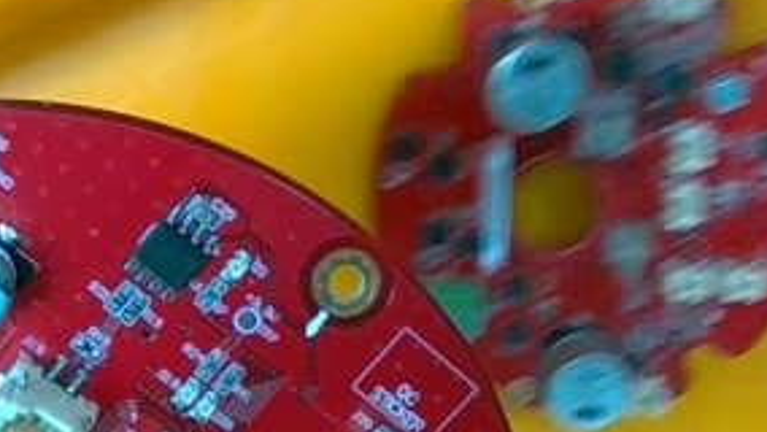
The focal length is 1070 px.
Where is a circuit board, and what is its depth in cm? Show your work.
Pixel: (706, 190)
Edge pixels: (468, 2), (746, 350)
Size in pixels = sqrt((746 - 468)**2 + (350 - 2)**2) = 445 px
True size ~ 9.3 cm
Depth = focal length * true size / size in pixels = 1070 * 9.3 / 445 = 22.4 cm
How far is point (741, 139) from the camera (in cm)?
20.8
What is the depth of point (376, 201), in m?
0.220
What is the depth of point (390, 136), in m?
0.215
